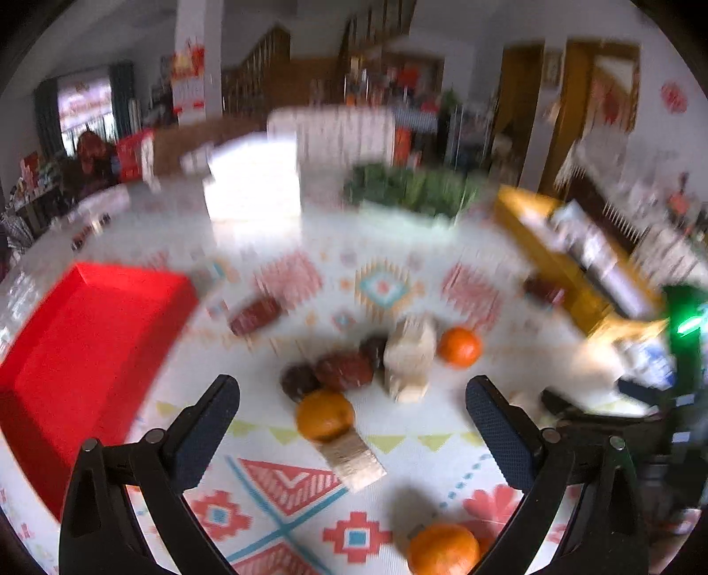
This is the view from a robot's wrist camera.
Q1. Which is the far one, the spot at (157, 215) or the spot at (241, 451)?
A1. The spot at (157, 215).

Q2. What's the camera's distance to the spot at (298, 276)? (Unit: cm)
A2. Approx. 26.0 cm.

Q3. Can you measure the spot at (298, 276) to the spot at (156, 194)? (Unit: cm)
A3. Approx. 48.1 cm.

